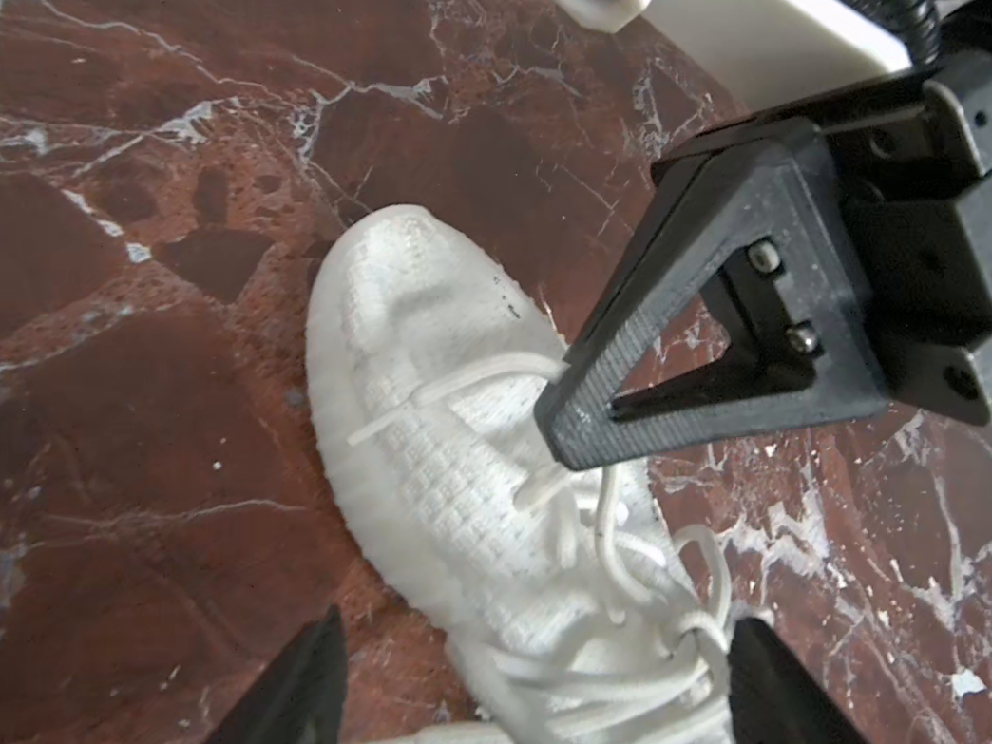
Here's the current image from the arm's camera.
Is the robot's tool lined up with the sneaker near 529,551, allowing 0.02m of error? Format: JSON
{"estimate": false}
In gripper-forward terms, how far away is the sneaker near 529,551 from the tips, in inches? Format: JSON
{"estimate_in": 2.3}
